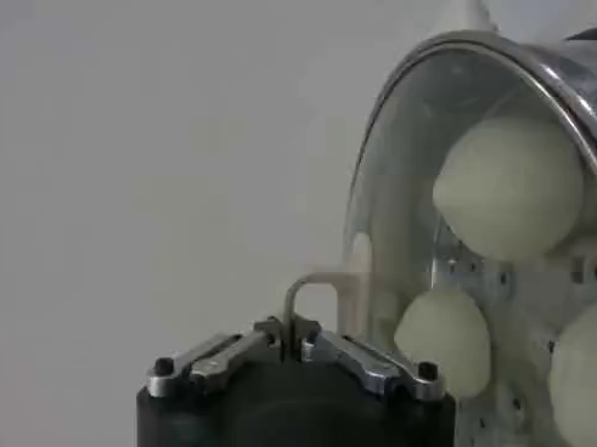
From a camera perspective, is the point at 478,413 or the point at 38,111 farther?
the point at 38,111

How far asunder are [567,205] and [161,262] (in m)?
0.425

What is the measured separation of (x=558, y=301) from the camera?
0.715ft

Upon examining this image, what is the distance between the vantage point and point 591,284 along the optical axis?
0.199 m

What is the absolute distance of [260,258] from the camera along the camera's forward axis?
1.676ft

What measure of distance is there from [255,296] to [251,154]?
0.181m

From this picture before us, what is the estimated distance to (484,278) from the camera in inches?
10.92

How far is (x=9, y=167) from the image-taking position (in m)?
0.466

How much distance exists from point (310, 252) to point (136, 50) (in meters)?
0.334

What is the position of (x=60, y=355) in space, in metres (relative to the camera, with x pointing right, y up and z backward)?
(-0.303, -0.168, -0.483)

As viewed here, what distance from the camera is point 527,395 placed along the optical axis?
0.802 feet

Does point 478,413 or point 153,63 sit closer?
point 478,413

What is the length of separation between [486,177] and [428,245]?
4.81 inches

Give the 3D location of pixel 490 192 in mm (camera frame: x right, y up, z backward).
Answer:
(93, 15, -204)

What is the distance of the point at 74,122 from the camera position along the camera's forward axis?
0.475 meters

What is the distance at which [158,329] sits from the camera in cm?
49.8

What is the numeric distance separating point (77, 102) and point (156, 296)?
262 millimetres

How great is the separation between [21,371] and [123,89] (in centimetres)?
38.0

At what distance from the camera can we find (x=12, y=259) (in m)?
0.470

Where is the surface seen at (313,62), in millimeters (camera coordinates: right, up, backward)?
(17, 204, -510)

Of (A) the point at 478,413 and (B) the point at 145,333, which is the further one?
(B) the point at 145,333
